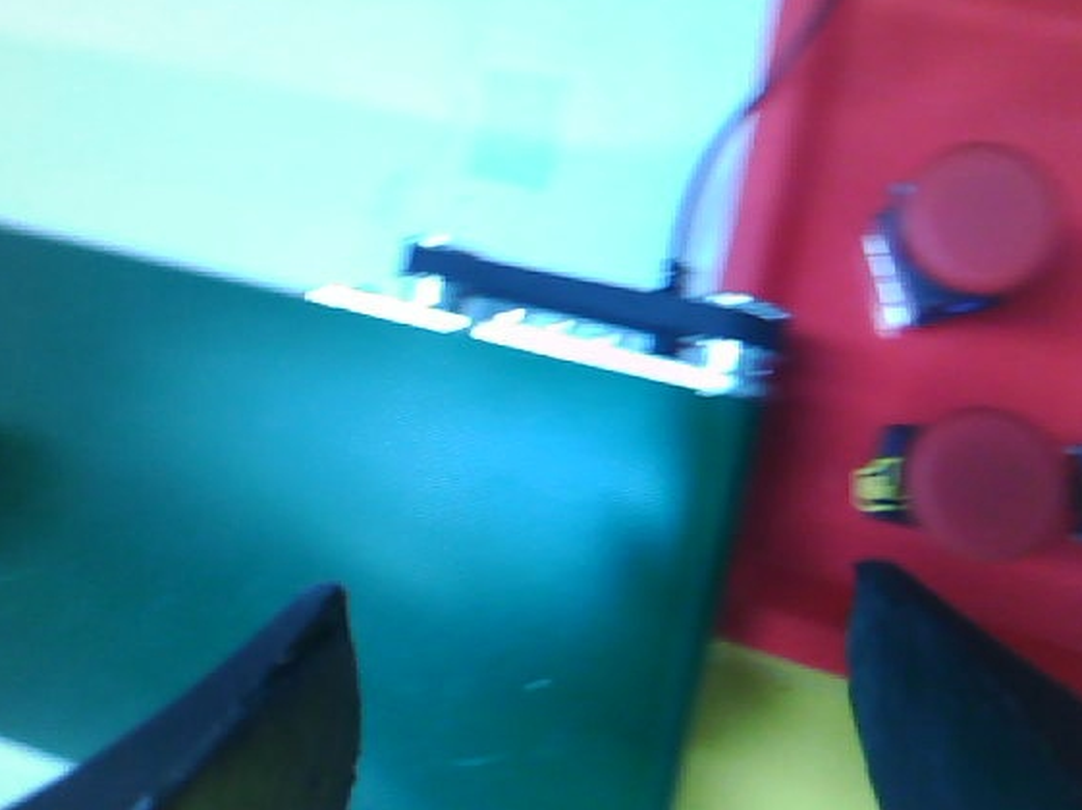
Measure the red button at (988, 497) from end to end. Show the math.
True span ≈ 3.6 cm
Endpoints: (980, 410), (995, 558)
Span in the image = √((995 - 980)² + (558 - 410)²) = 149 px
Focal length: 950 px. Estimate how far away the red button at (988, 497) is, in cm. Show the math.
Depth = focal length × true span / span in the image = 950 × 3.6 / 149 = 23.0 cm
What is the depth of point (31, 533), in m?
0.274
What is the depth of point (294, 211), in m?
0.345
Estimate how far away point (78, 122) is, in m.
0.358
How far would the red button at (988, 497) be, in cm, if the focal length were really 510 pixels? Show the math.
Depth = focal length × true span / span in the image = 510 × 3.6 / 149 = 12.3 cm
